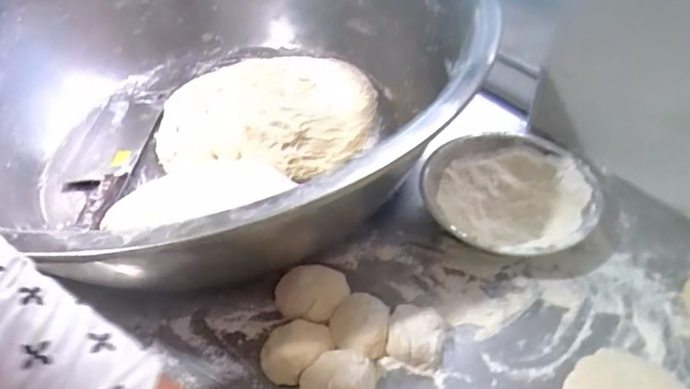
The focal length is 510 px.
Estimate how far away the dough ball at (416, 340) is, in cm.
44.5
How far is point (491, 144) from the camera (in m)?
0.513
